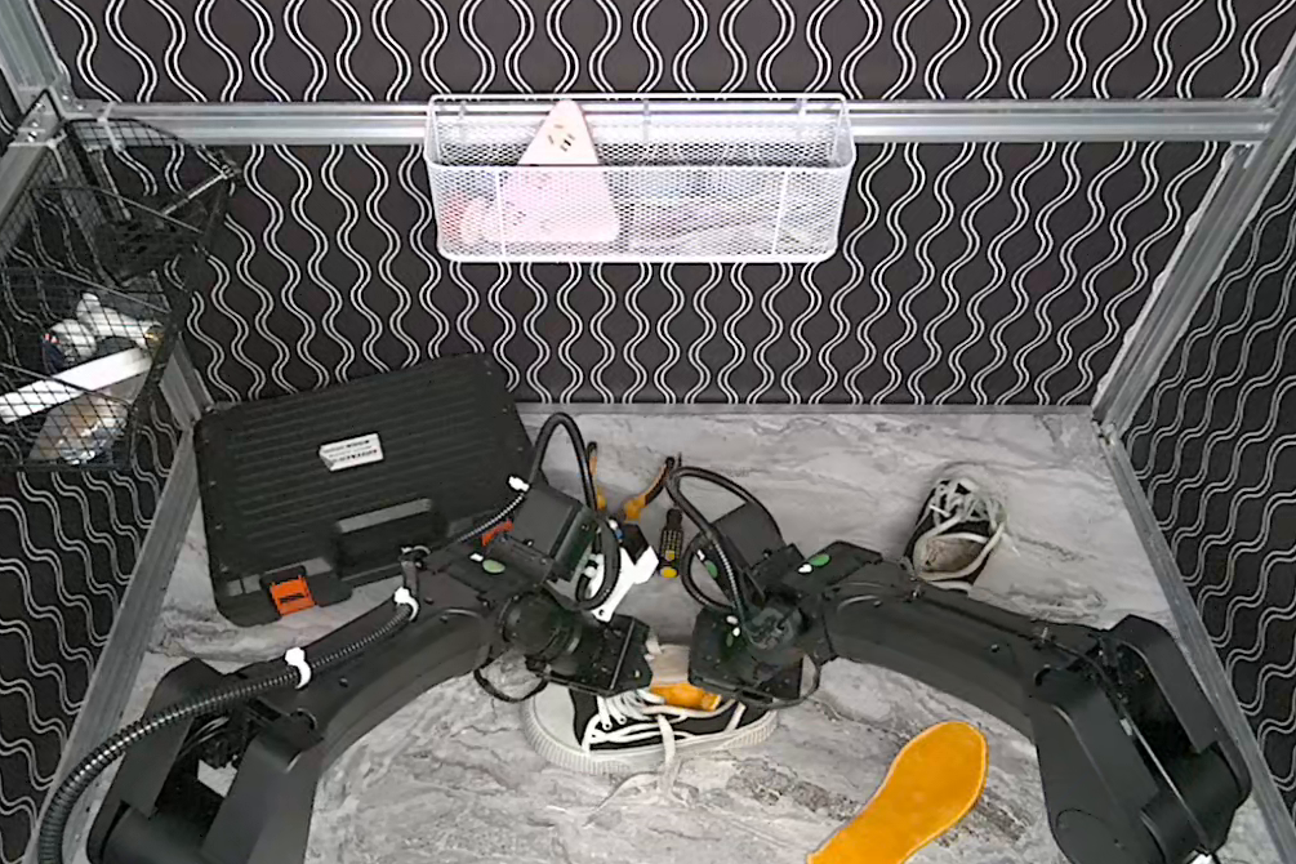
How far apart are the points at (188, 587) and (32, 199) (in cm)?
42.3
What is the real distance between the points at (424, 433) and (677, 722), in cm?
45.9
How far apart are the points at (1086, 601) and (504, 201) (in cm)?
74.7
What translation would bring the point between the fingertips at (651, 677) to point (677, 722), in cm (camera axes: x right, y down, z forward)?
2.4, 4.2, 0.4
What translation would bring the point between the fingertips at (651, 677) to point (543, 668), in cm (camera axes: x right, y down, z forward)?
-9.2, -2.5, -10.5
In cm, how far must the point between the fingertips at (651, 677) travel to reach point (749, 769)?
15.1
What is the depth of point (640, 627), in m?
0.785
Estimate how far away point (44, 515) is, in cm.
95.3
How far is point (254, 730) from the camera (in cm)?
50.1
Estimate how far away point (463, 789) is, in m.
0.919
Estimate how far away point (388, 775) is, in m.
0.925
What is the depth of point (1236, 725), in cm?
101.4
